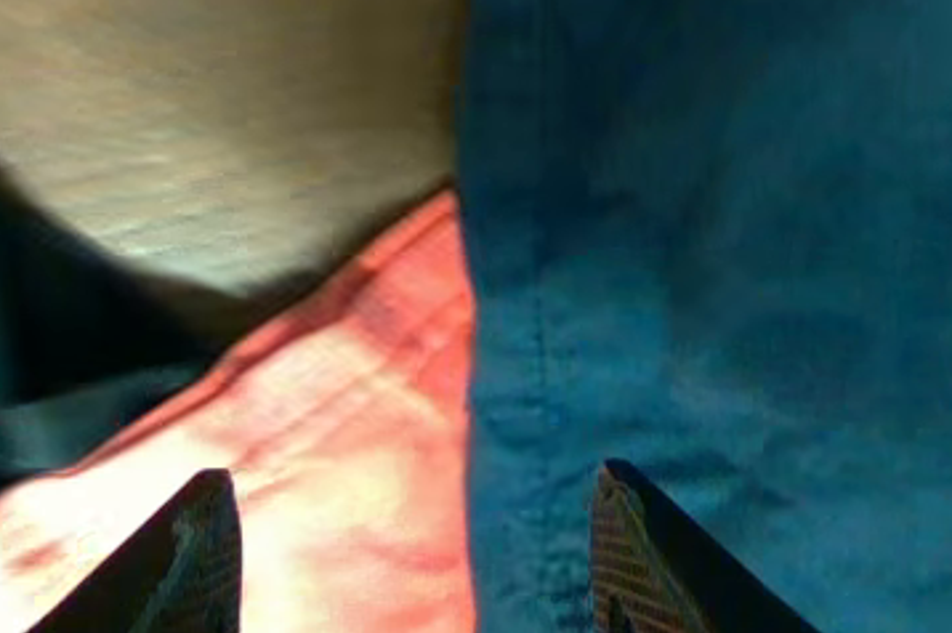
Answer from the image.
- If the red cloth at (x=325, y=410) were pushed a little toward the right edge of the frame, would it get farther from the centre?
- No.
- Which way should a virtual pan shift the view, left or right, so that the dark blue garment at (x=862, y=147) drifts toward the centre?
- Right.
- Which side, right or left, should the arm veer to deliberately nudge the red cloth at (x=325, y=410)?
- Left.
